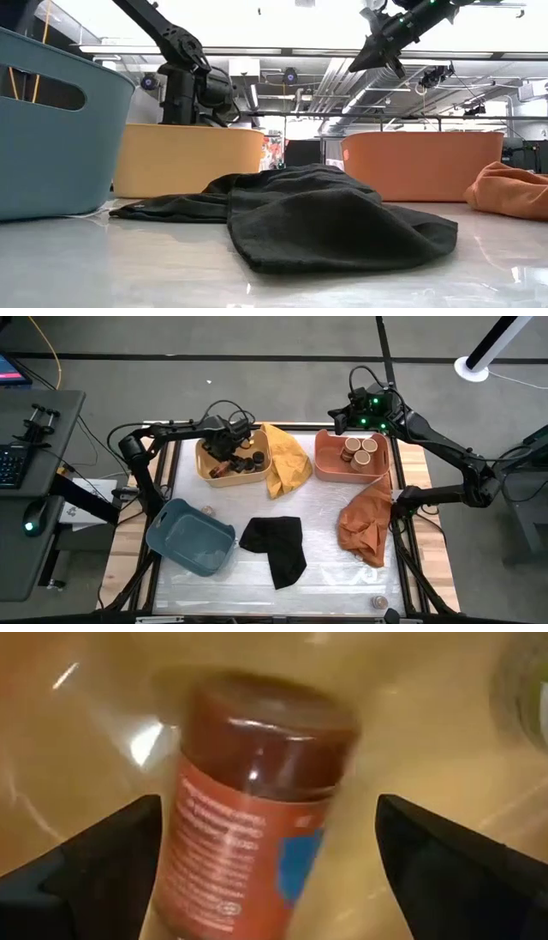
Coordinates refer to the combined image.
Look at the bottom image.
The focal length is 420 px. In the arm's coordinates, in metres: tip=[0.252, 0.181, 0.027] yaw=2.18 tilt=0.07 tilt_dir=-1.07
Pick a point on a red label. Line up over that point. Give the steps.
Red label: pixel (245, 830)
Going straight down, the gripper lands at: (273, 816)
Error right in the image ≈ -0.007 m
Error up in the image ≈ 0.005 m (measured in the arm's xy plane; from this camera angle, the point appears below the landing spot)
Image right, in the arm's axes = (cos(yaw), sin(yaw)) = (cos(2.18), sin(2.18)) = (-0.572, 0.820)
Image up, in the arm's axes = (-sin(yaw), cos(yaw)) = (-0.820, -0.572)
Move = error right · image right + error up · image up = -0.007 · (-0.572, 0.820) + 0.005 · (-0.820, -0.572) = (0.000, -0.009) m
Target = tip + move = (0.252, 0.181) + (0.000, -0.009) = (0.252, 0.172) m
Distance to move = √(0.000² + (-0.009)²) = 0.009 m
Lined up before the move (within 0.02 m)? 0.009 < 0.02, so yes
